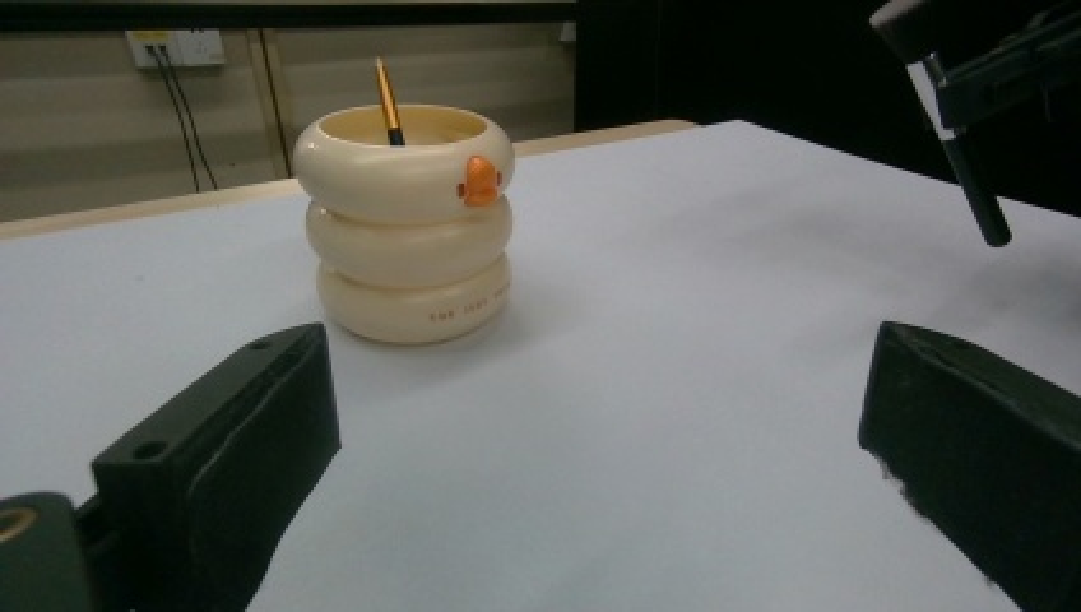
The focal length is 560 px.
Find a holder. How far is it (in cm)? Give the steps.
Location: (409, 230)
Endpoints: (307, 224), (511, 224)
Span in the image = 511 - 307 = 204 px
Actual span ~ 9.6 cm
Depth = focal length * actual span / span in the image = 560 * 9.6 / 204 = 26.4 cm
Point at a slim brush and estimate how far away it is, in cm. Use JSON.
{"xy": [388, 108], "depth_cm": 28.4}
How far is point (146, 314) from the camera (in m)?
0.29
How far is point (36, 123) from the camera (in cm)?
111.0
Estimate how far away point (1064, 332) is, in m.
0.32
